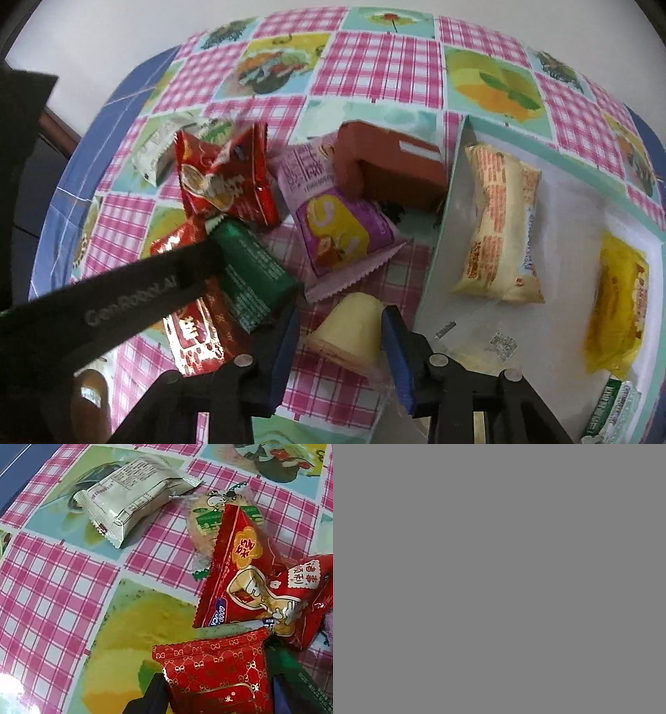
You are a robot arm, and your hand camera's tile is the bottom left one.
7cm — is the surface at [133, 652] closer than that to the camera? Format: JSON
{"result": false}
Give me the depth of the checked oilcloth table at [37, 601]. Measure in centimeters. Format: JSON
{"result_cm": 16.7}
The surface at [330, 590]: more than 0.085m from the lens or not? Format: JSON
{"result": true}
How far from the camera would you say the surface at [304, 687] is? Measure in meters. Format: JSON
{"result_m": 0.104}
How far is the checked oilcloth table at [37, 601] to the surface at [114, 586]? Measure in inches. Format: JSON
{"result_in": 2.6}
